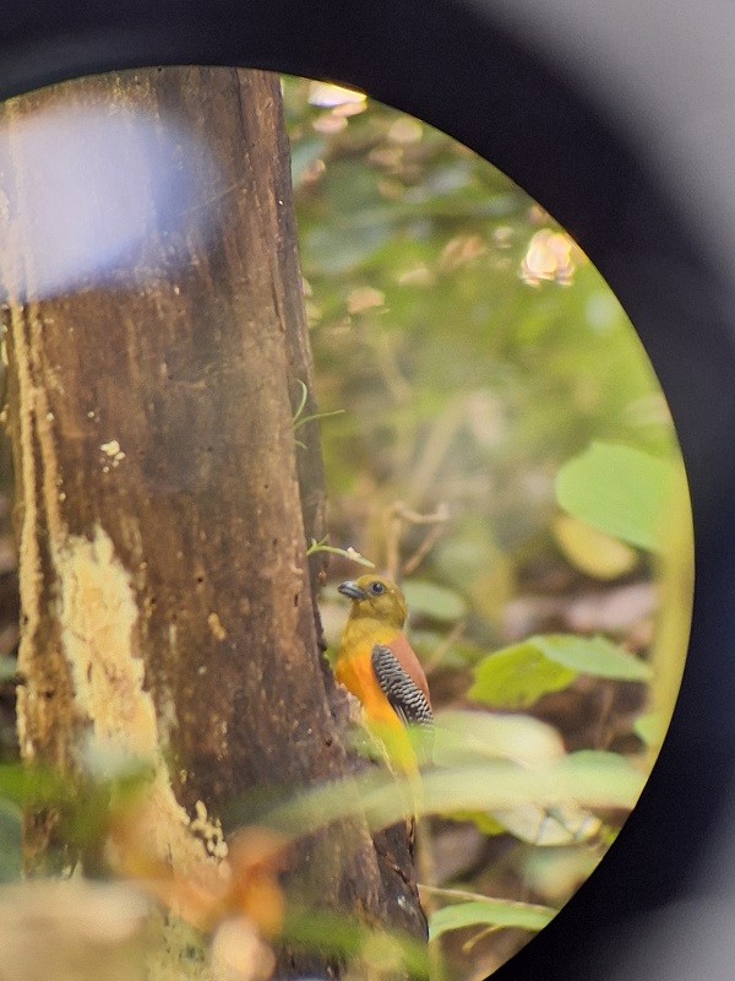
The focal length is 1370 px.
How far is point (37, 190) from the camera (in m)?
0.992
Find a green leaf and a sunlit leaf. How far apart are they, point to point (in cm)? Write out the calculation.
Green leaf: at (551, 668), depth ≈ 101.1 cm
Sunlit leaf: at (494, 738), depth ≈ 100.6 cm
Gap across the image ≈ 6.6 cm
Depth gap = 101.1 − 100.6 = 0.5 cm
Distance = √(gap across the image² + depth gap²) = √(6.6² + 0.5²) = 6.6 cm
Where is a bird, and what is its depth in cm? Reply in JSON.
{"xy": [384, 670], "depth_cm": 99.6}
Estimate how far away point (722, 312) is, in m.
1.062
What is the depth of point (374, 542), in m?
1.000
